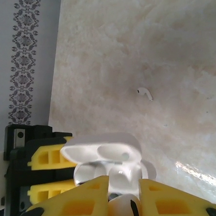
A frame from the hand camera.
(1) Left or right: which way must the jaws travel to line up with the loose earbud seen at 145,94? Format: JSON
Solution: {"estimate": "right"}
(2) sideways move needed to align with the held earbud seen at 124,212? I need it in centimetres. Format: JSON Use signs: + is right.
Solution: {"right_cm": -0.1}
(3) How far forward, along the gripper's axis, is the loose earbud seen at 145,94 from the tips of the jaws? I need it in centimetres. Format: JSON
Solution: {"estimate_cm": 26.1}
